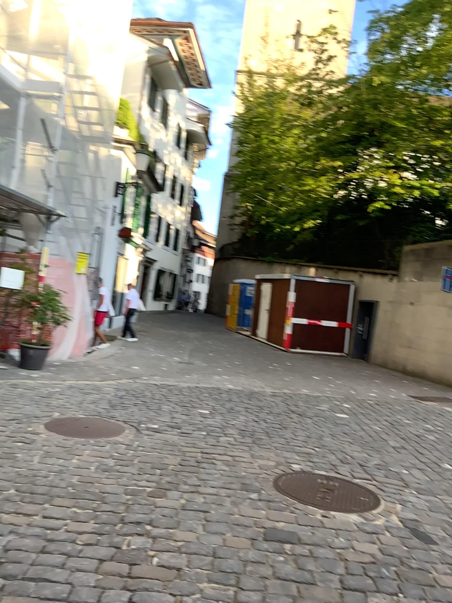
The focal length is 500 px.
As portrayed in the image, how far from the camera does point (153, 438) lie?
4410 millimetres

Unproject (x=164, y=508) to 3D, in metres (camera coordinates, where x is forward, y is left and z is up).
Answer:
(3.03, 0.36, -1.29)

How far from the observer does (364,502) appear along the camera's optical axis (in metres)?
3.40

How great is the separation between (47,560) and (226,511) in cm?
111

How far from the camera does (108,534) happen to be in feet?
8.69

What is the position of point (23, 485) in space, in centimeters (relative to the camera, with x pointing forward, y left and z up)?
(318, 127, -120)

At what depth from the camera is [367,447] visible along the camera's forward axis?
4.86m

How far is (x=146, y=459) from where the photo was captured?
387 cm

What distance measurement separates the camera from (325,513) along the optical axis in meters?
3.22

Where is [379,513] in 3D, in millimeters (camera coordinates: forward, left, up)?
(3305, -1012, -1437)

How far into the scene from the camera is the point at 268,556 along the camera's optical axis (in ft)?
8.49

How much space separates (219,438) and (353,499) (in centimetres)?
153

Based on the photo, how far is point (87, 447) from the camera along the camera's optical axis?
13.1 ft

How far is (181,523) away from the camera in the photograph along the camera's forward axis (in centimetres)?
286
